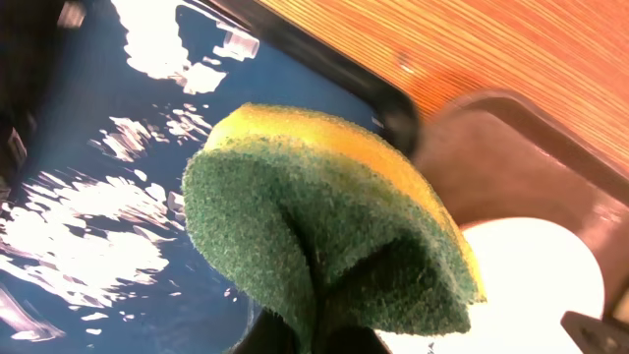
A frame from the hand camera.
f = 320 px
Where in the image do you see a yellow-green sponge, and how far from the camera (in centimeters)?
(x=324, y=216), 7.4 centimetres
